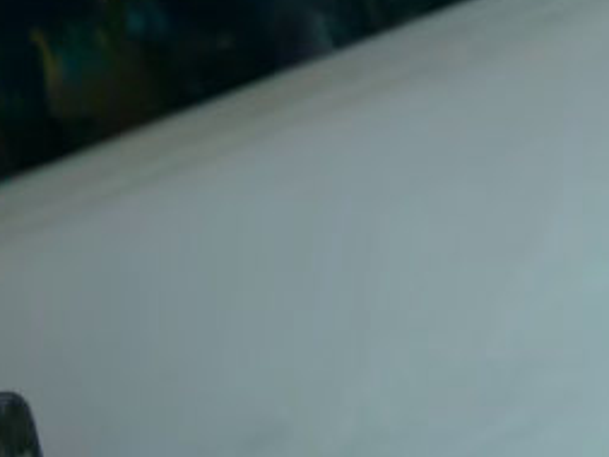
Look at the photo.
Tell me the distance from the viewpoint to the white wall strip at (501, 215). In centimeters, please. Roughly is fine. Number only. 53
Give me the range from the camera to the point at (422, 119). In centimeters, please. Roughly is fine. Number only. 52
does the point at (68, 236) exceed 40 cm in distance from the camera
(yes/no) yes
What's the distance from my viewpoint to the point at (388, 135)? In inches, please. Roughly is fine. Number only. 20
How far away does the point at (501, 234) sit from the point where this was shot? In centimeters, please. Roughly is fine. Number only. 54
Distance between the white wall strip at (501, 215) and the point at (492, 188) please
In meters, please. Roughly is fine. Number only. 0.02
